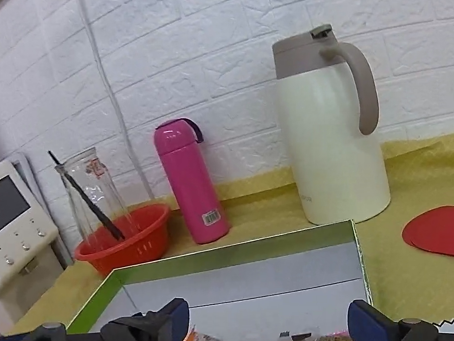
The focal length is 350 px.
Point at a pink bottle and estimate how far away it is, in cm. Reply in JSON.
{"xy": [178, 137], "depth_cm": 48.7}
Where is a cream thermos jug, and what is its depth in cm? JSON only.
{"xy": [328, 101], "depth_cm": 39.9}
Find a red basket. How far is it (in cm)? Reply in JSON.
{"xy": [145, 246], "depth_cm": 50.3}
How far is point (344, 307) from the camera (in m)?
0.303
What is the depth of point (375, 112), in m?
0.366
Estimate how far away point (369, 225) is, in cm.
43.6
